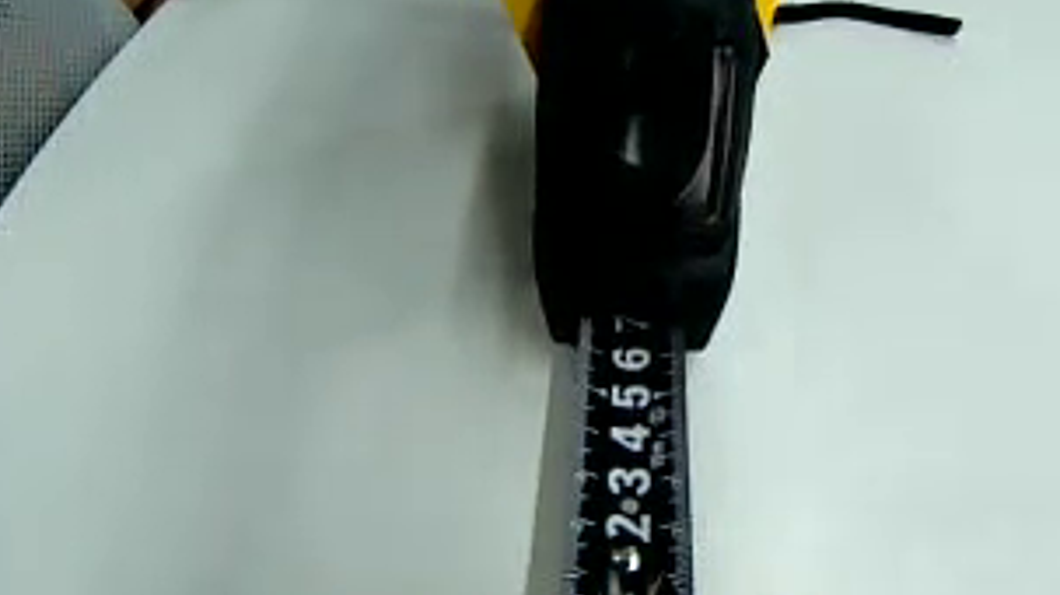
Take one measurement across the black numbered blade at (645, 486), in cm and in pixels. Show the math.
True span ≈ 2.0 cm
Opposite edges: (578, 486), (687, 486)
Span in the image = 687 − 578 = 109 px
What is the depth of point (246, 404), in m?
0.158
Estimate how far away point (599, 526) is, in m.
0.128
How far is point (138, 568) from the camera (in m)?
0.127
